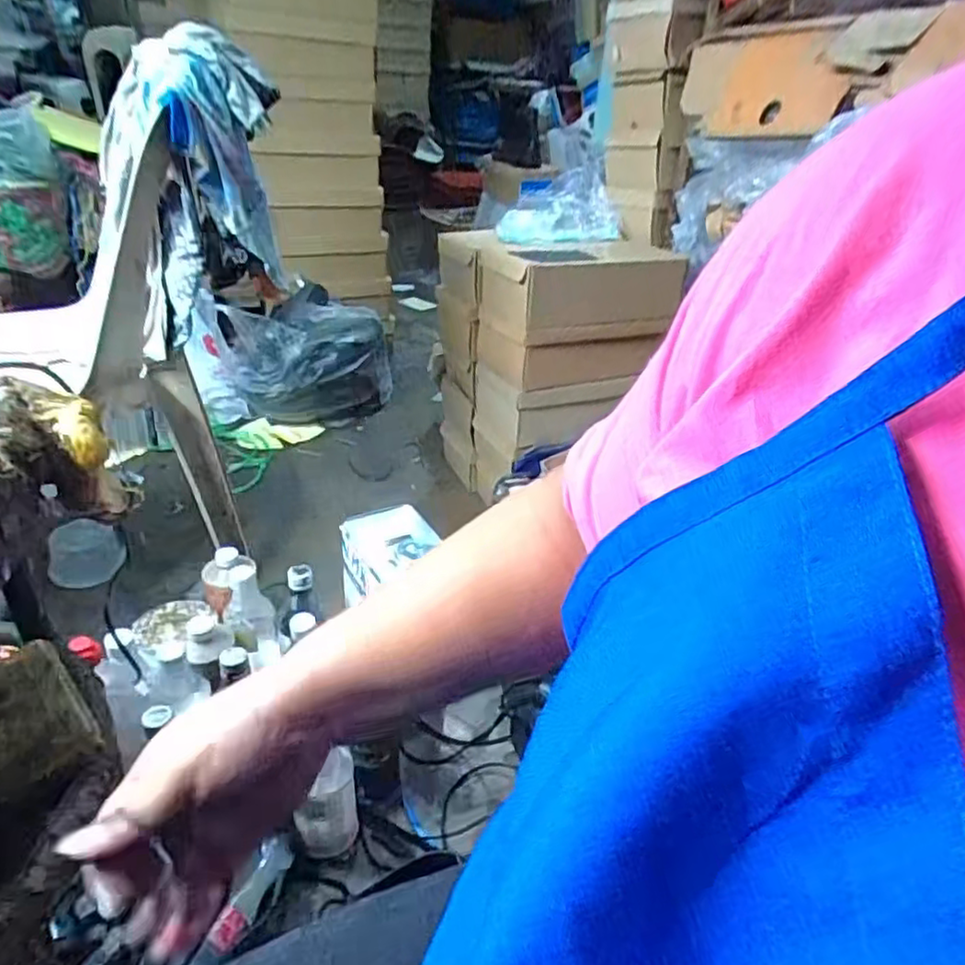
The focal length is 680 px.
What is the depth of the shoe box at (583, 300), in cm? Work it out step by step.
Opposite edges: (479, 295), (683, 292)
True size: about 36.4 cm
Size in the image = sqrt((683 - 479)^2 + (295 - 292)^2) = 204 px
Depth = focal length * true size / size in the image = 680 * 36.4 / 204 = 121.3 cm
